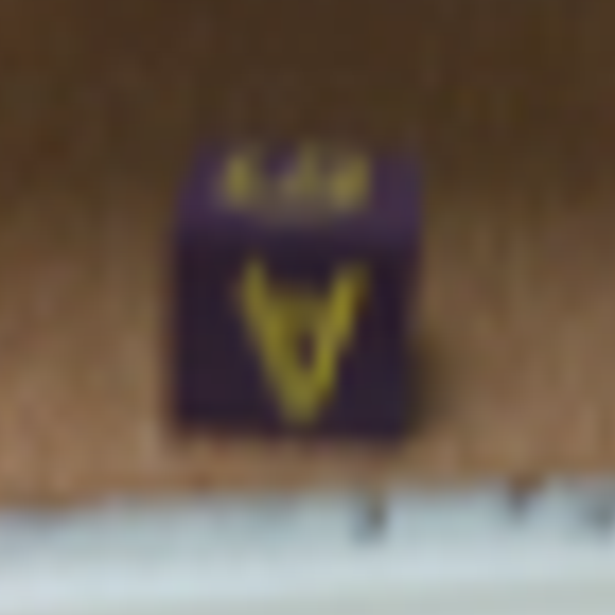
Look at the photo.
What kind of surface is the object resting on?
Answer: It is resting on a brown surface that looks like wood.
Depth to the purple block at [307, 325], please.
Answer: 24.6 cm
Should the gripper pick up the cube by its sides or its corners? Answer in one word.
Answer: Sides
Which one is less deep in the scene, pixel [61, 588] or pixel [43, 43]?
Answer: Pixel [61, 588]
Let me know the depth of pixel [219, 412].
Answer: 25.4 cm
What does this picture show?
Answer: A blurry close-up shows a dark purple cube with yellow markings on a brown surface, with a pale strip along the bottom.
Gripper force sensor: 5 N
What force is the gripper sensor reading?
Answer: The gripper force sensor reads 5 N.
